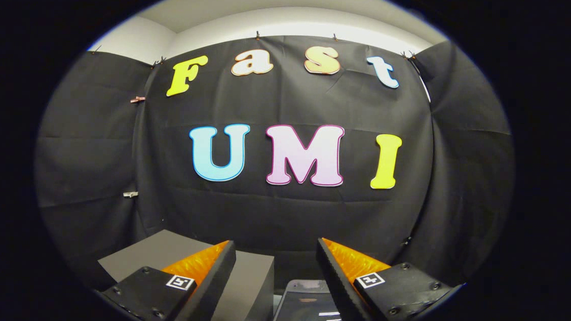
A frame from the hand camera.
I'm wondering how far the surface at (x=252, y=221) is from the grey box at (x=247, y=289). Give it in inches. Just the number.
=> 22.4
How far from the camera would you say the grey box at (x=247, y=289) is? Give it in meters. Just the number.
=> 0.215
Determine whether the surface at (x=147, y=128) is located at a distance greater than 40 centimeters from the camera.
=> Yep
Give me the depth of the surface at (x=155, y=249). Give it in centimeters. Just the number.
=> 26.2
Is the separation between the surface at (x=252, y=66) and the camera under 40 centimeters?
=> Nope
